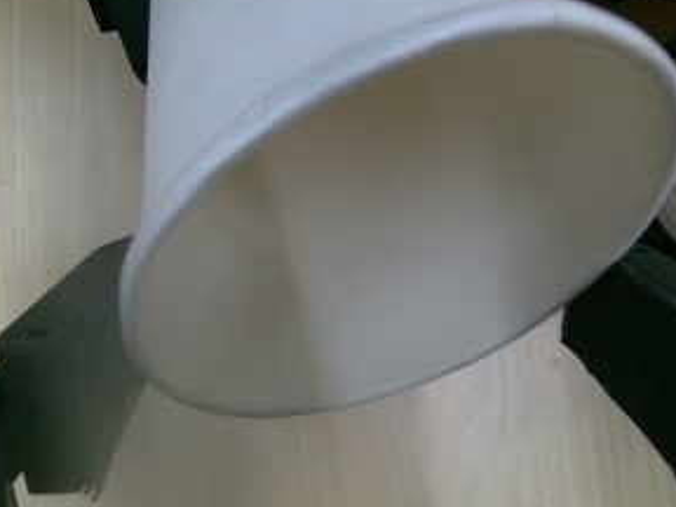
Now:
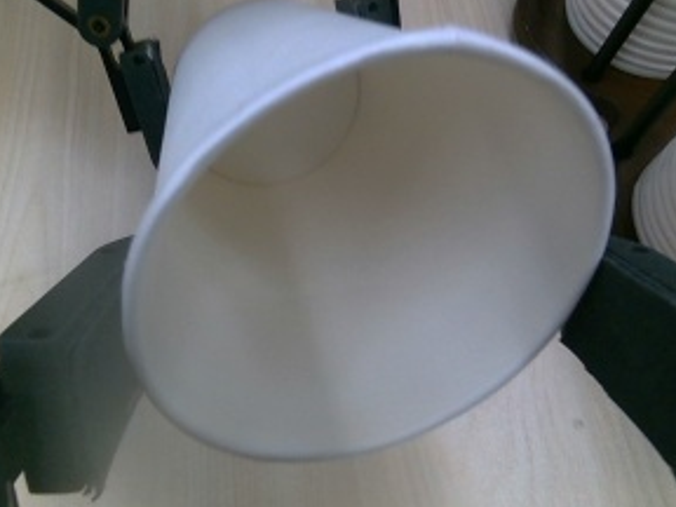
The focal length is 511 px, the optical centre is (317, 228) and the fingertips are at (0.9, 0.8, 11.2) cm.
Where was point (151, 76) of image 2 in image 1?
out of view
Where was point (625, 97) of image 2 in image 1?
[653, 22]
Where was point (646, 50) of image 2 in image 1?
out of view
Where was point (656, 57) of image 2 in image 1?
out of view
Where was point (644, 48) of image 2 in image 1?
out of view
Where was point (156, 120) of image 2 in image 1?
[135, 24]
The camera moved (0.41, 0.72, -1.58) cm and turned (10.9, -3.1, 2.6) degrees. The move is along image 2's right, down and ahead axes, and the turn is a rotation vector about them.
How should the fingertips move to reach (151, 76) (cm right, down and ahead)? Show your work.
Same point in image 1: out of view, so can't triangulate
Depth by eye: about 12.9 cm
Right of the camera = (x - centre x) * depth / focal length = (151 - 317) * 12.9 / 511 = -4.2 cm
Down from the camera = (y - centre y) * depth / focal length = (76 - 228) * 12.9 / 511 = -3.8 cm
From the fingertips = (right, down, depth) - fingertips = (-4.2, -3.8, 12.9) - (0.9, 0.8, 11.2) = (-5.1, -4.6, 1.7) cm
Would the fingertips close on that exact spot? no
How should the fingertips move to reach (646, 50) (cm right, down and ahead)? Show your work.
Same point in image 1: out of view, so can't triangulate
Depth by eye: about 20.3 cm
Right of the camera: about 13.2 cm
Down from the camera: about -7.2 cm
From the fingertips = (right, down, depth) - fingertips = (13.2, -7.2, 20.3) - (0.9, 0.8, 11.2) = (12.3, -8.0, 9.1) cm
Would the fingertips close on that exact spot? no
